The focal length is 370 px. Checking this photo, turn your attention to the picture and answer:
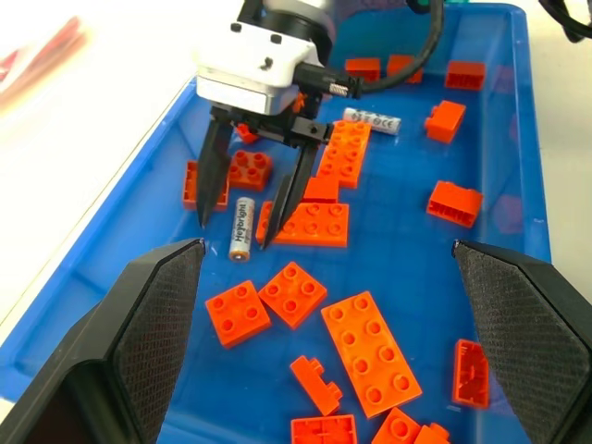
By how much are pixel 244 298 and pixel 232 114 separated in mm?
111

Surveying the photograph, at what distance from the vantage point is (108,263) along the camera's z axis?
20.6cm

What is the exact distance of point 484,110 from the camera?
0.29m

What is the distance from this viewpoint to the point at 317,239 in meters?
0.23

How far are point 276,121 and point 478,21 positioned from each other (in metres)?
0.21

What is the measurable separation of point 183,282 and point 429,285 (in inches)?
6.73

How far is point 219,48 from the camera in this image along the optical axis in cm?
15.3

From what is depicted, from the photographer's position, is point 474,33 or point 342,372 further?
point 474,33

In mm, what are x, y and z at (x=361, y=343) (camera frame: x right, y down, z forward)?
(36, 63, 193)

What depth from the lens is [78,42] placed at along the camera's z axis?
45.1 cm

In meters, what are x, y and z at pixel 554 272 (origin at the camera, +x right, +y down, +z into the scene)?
(0.053, 0.010, 0.073)

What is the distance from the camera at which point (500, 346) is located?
7.9cm

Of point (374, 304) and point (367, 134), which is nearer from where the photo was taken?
point (374, 304)

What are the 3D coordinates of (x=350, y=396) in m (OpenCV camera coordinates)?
(0.029, 0.088, 0.185)

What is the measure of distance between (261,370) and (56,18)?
1.542 feet

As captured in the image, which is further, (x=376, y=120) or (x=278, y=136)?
(x=376, y=120)

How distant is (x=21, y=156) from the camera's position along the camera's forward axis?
0.34 metres

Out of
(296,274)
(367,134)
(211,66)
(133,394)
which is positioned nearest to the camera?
(133,394)

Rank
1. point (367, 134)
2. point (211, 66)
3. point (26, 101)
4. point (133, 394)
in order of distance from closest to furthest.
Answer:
point (133, 394) → point (211, 66) → point (367, 134) → point (26, 101)

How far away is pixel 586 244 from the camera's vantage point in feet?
0.73

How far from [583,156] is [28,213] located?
0.43m

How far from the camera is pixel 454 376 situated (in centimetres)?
18.1

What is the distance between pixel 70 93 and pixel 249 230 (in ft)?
0.96
